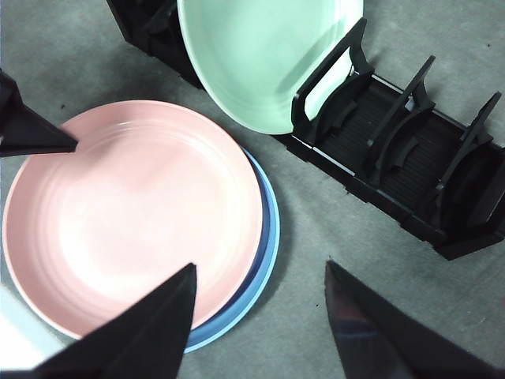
How far does the hand need to go straight ahead to be even with the pink plate seen at 155,193? Answer in centimeters. Return JSON. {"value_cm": 19.5}
how much left or right till im lined up with the blue plate seen at 249,291
Answer in centimeters. Return JSON. Use signs: + is left. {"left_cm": 0.8}
Would a move to the left bring the gripper in line with the pink plate seen at 155,193? Return JSON. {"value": true}
How far must the end effector move forward until its tips are level with the blue plate seen at 249,291? Answer in centimeters. Return JSON. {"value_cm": 13.2}
